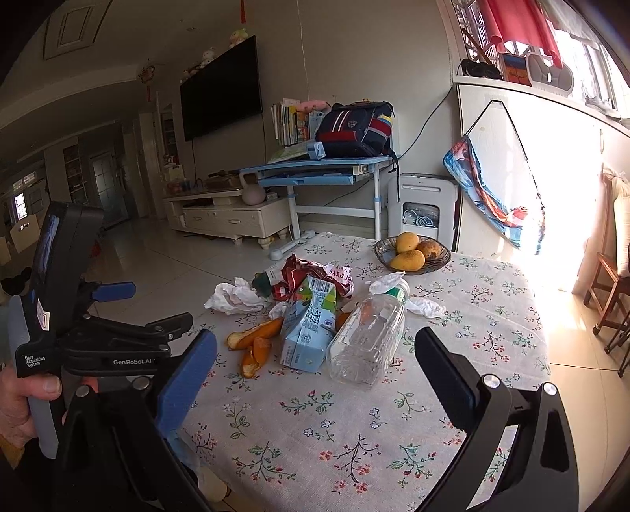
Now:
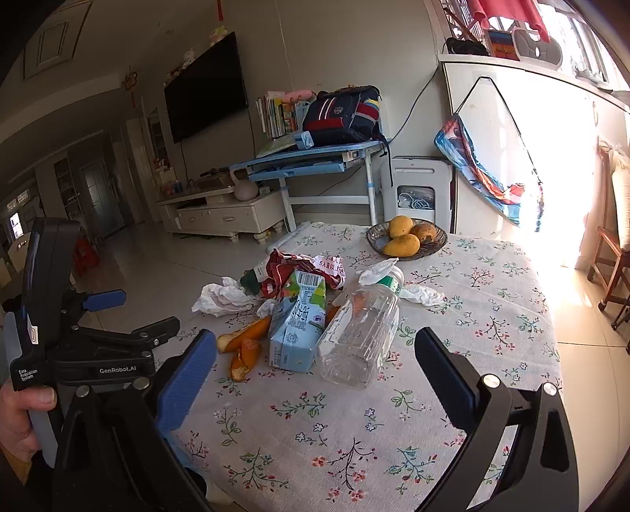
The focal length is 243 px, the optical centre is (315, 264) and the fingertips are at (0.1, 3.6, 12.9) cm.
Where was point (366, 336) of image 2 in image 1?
[375, 340]
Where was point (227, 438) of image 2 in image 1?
[235, 431]
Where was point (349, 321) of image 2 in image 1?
[357, 328]
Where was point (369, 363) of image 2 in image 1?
[378, 364]
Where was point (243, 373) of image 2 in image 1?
[253, 370]
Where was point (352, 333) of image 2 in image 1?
[358, 339]
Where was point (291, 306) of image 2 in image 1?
[305, 309]
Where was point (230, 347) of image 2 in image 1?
[240, 344]
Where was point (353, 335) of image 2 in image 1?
[359, 341]
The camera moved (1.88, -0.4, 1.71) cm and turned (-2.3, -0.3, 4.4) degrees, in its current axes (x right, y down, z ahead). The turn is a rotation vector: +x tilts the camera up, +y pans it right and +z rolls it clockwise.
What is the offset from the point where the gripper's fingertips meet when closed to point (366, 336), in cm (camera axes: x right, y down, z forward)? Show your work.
In image 1: (375, 340)
Lens distortion: too large to triangulate
Estimated depth ≈ 20.4 cm
Right of the camera ≈ 4.5 cm
Down from the camera ≈ 6.3 cm
Offset = (right, down, depth) - fingertips = (4.5, 6.3, 20.4) - (0.1, 3.6, 12.9) = (4.4, 2.7, 7.5) cm
Would closing now pinch that exact spot? no
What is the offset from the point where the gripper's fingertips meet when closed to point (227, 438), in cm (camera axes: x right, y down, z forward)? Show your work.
In image 1: (235, 431)
Lens distortion: too large to triangulate
Estimated depth ≈ 16.8 cm
Right of the camera ≈ -8.0 cm
Down from the camera ≈ 15.9 cm
Offset = (right, down, depth) - fingertips = (-8.0, 15.9, 16.8) - (0.1, 3.6, 12.9) = (-8.1, 12.3, 3.9) cm
Would closing now pinch that exact spot? no
